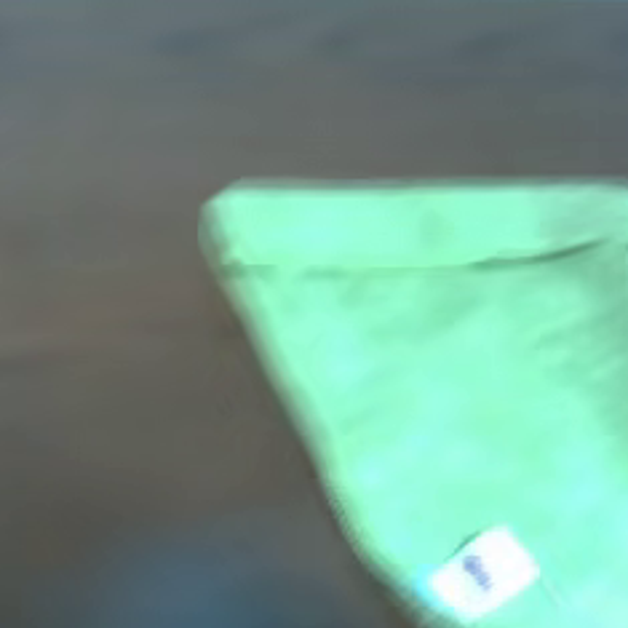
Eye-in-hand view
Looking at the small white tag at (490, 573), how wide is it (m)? roughly 0.021 metres
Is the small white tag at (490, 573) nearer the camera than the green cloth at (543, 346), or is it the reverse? The small white tag is closest.
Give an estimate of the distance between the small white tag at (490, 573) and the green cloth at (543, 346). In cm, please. About 11.9 centimetres.
